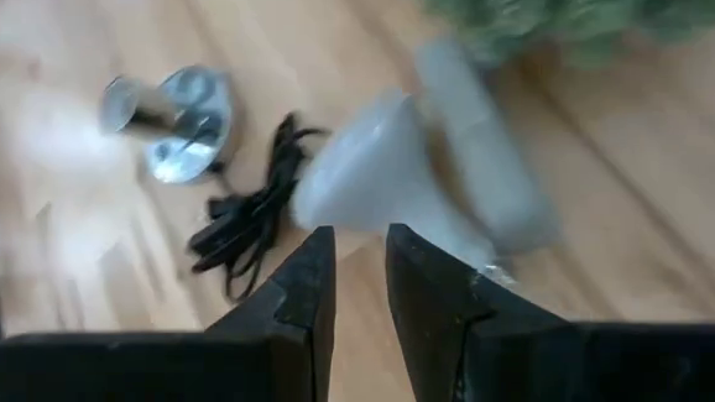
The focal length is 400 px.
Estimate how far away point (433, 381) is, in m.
0.074
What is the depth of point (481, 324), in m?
0.057
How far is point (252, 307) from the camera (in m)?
0.063
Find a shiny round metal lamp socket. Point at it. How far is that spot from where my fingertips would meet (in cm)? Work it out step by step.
Where the fingertips would meet: pixel (361, 245), depth ≈ 10.9 cm
Shiny round metal lamp socket: pixel (178, 115), depth ≈ 32.0 cm
Forward = object depth - fingertip depth = 32.0 - 10.9 = 21.1 cm
Right of the fingertips ≈ -12.6 cm
Down from the fingertips ≈ -6.8 cm
Distance = √(forward² + right² + down²) = √(21.1² + (-12.6)² + (-6.8)²) = 25.5 cm
